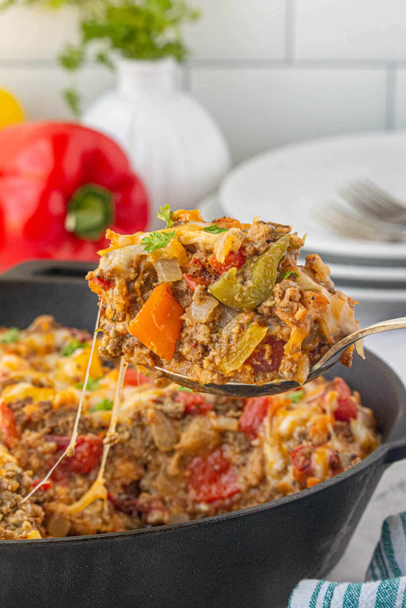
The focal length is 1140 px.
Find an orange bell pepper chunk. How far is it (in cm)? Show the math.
Pixel: (159, 322)
Edges: (158, 356), (162, 282)
Size in the image = √((162 − 158)² + (356 − 282)²) = 74 px
True size ≈ 2.7 cm
Depth = focal length × true size ÷ size in the image = 1140 × 2.7 ÷ 74 = 41.6 cm
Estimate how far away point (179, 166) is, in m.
0.828
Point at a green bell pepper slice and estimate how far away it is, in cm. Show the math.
Pixel: (255, 278)
Edges: (222, 303), (290, 244)
Size in the image = √((290 − 222)² + (303 − 244)²) = 90 px
True size ≈ 3.3 cm
Depth = focal length × true size ÷ size in the image = 1140 × 3.3 ÷ 90 = 41.8 cm
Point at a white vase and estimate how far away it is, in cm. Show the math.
Pixel: (162, 133)
Edges: (118, 62), (202, 198)
Size in the image = √((202 − 118)² + (198 − 62)²) = 160 px
True size ≈ 11.7 cm
Depth = focal length × true size ÷ size in the image = 1140 × 11.7 ÷ 160 = 83.4 cm
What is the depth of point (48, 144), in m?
0.768
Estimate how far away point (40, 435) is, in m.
0.483
